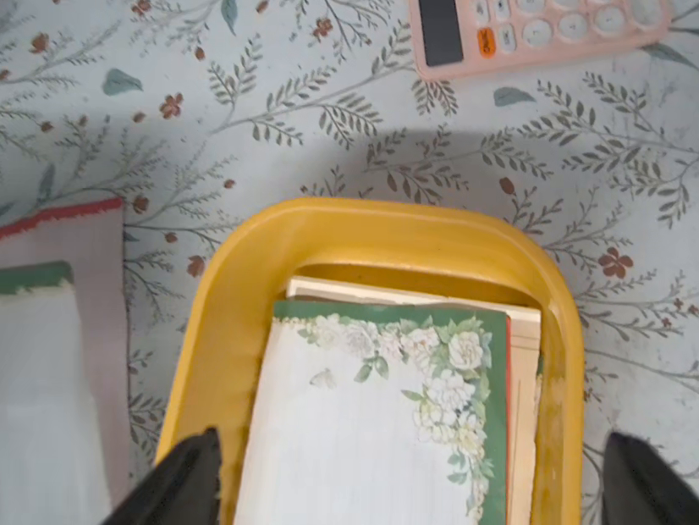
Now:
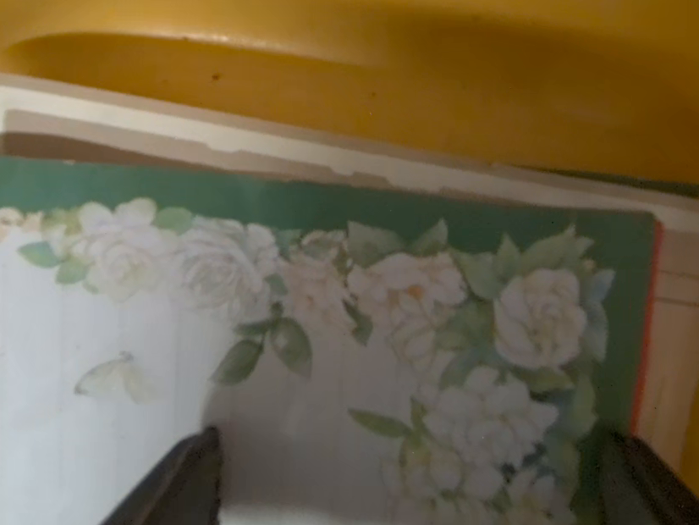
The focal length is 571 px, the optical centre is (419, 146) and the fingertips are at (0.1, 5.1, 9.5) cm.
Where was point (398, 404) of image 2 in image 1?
[417, 387]
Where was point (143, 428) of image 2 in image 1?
[331, 398]
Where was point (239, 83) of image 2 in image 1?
[367, 275]
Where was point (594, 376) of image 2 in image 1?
[487, 373]
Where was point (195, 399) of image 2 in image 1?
[348, 387]
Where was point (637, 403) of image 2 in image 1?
[509, 389]
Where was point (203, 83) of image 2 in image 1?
[355, 276]
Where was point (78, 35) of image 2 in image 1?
[318, 264]
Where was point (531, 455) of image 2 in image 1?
[466, 406]
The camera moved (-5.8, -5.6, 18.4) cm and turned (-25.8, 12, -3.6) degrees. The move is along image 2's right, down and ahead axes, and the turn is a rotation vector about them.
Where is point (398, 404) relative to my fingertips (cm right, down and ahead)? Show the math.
Match in image 1: (417, 387)
Lens distortion: small, but non-square pixels can throw off triangulation
Depth ≈ 9.3 cm
Right of the camera ≈ -0.3 cm
Down from the camera ≈ 4.0 cm
From the fingertips = (right, down, depth) - fingertips = (-0.3, 4.0, 9.3) - (0.1, 5.1, 9.5) = (-0.4, -1.1, -0.2) cm
Is that point where the fingertips would close? maybe
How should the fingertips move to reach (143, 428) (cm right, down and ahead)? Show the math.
Match in image 1: (331, 398)
Lens distortion: small
Without the rotation = (331, 398) rotated by (25.8, -12, 3.6) degrees = (207, 122)
Parallax in y = 122 - 428 = -306 px
Pixels from centre = 122 - 146 = -24 px
Depth = (focal length * move down - pixels from centre * move ahead) / parallax = (571 * (-5.6) - (-24) * 18.4) / (-306) = (-3197.6 - (-441.6)) / (-306) = -2756 / (-306) = 9.0 cm
Right of the camera ≈ -4.4 cm
Down from the camera ≈ 4.2 cm
From the fingertips = (right, down, depth) - fingertips = (-4.4, 4.2, 9.0) - (0.1, 5.1, 9.5) = (-4.5, -0.9, -0.5) cm
Is that point where the fingertips would close? maybe
